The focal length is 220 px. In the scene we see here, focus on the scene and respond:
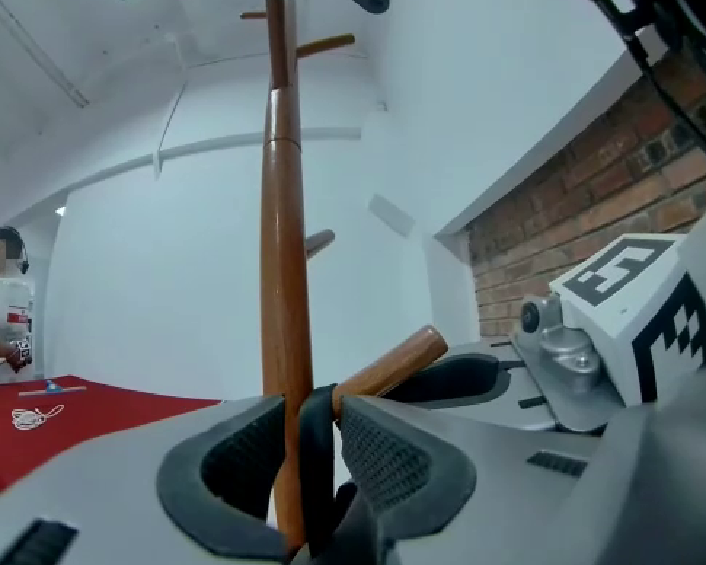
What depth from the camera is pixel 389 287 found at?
0.909 meters

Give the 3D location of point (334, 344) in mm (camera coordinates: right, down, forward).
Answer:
(-71, 242, 835)

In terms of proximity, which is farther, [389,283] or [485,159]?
[389,283]

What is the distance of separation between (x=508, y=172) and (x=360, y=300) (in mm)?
645

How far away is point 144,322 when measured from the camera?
27.93 inches

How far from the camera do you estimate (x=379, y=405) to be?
9.1 cm

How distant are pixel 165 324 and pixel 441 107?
1.369 meters

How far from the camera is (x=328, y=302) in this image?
86.2cm

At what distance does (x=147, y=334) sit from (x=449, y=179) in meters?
1.356

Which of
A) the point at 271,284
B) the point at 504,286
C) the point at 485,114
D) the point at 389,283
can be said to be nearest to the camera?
the point at 271,284

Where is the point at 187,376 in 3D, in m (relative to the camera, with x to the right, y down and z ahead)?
(-0.681, 0.395, 0.708)

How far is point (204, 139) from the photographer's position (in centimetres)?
88.4

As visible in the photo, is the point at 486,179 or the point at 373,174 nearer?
the point at 486,179

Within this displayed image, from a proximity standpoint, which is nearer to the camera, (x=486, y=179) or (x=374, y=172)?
(x=486, y=179)

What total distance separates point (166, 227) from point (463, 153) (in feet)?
4.052

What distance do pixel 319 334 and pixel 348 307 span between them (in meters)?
0.155

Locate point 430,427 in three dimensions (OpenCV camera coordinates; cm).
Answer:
(2.9, 5.1, 6.9)

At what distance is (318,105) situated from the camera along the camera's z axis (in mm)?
1031

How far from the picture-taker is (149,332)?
706 millimetres

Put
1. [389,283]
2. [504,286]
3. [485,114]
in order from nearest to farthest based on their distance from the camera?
1. [485,114]
2. [504,286]
3. [389,283]

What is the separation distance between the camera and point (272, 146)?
0.143 metres

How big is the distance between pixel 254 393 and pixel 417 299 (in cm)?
75.0

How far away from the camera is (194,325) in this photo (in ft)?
2.477
